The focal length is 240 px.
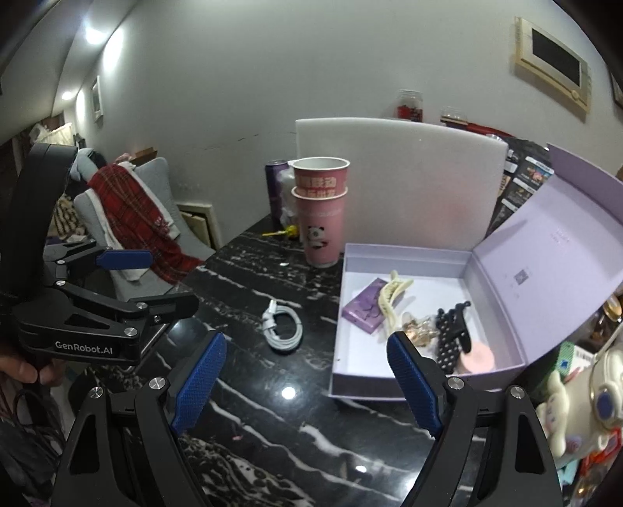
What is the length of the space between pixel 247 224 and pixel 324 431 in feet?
2.72

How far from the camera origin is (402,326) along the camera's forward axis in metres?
0.28

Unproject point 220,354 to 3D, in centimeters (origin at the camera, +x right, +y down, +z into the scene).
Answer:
(-4.2, 4.2, 10.5)

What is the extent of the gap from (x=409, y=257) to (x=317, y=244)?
153 mm

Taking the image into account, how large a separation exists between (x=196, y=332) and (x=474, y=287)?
435mm

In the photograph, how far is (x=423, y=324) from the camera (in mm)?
264

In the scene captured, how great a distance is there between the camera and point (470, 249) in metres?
0.34

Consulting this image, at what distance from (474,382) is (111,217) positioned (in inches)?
41.58

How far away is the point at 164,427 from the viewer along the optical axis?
50 mm

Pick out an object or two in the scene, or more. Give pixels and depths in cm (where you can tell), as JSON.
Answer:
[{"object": "clips", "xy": [393, 300], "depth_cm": 30.0}, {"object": "open lilac box", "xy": [401, 269]}]

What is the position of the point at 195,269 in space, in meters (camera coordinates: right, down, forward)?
(-0.221, 0.006, 0.441)

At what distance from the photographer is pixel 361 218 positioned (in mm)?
396

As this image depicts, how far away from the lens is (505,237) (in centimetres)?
27.6

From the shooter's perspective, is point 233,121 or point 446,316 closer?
point 446,316

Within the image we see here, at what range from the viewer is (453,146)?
0.846 feet

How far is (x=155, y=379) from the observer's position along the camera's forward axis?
7.0 centimetres

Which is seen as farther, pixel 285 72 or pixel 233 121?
pixel 233 121
